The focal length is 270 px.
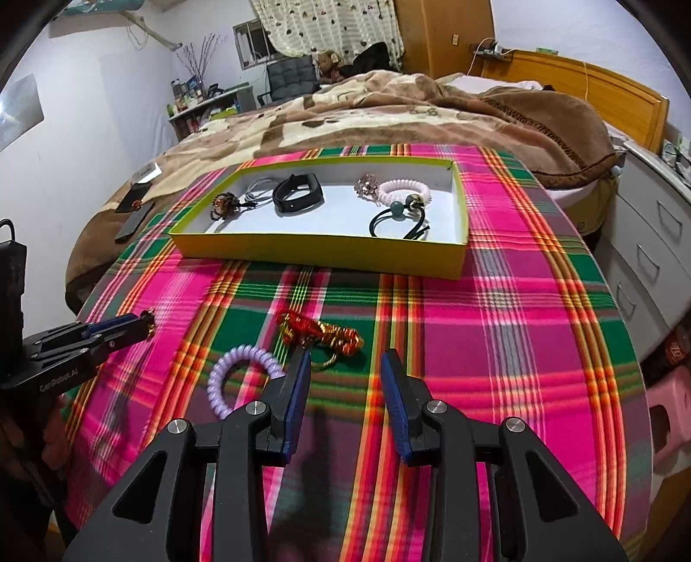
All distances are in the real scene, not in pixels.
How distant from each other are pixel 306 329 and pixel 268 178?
0.819ft

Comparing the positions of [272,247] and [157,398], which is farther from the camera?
[272,247]

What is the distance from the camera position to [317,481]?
0.351ft

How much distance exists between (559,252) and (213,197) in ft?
1.266

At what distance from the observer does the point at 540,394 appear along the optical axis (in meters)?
0.114

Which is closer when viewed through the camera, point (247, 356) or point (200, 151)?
point (247, 356)

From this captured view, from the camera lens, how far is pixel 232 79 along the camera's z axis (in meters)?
1.835

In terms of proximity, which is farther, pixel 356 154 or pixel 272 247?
pixel 356 154

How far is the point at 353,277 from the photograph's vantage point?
0.644 ft

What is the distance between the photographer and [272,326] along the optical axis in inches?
6.97

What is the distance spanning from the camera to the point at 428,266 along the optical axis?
0.579 feet

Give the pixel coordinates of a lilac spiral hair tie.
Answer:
(242,373)

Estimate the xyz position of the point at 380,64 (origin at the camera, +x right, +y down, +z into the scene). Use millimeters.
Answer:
(336, -2042, 1750)

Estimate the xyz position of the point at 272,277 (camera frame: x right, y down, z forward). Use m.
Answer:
(-0.058, -0.010, 0.210)

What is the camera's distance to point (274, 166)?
0.314m

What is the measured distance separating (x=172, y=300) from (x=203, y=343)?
74 millimetres

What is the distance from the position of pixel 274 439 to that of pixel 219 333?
0.437 ft

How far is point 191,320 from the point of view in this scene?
0.630 ft
